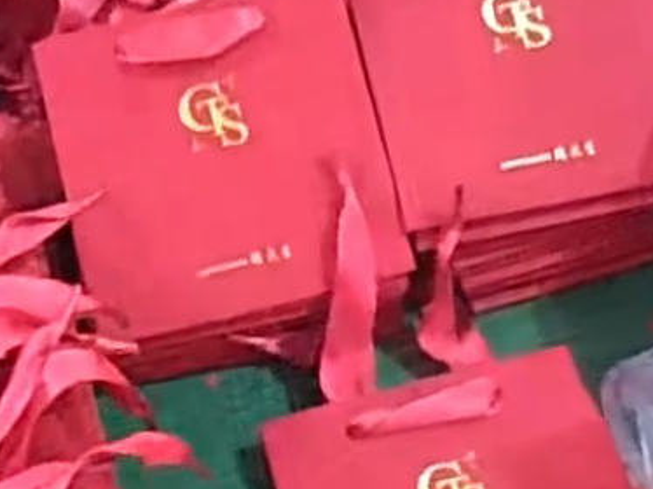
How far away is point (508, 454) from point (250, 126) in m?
0.18

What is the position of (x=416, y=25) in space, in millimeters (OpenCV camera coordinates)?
(41, -100, 514)

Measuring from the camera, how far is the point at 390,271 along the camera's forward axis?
1.633 ft

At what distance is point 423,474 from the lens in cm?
47.6

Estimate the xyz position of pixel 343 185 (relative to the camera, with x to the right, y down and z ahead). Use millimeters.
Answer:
(7, -25, 489)

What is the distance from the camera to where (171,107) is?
1.617 ft

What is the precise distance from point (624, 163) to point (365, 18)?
131 millimetres

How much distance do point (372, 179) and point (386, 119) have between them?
3.0 centimetres

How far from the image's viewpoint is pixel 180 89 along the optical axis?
0.49 m

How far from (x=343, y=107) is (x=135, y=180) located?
97mm

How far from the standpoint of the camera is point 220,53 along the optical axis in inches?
19.47

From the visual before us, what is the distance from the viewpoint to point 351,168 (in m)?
0.49

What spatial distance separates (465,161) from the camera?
20.09 inches

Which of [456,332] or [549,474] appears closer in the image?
[549,474]

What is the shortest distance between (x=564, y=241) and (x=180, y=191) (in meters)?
0.17

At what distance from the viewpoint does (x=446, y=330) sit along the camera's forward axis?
514mm

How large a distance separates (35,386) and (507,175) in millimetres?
243

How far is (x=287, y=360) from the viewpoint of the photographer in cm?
50.9

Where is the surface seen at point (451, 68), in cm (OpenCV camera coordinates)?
(5.7, -8.0, 51.5)
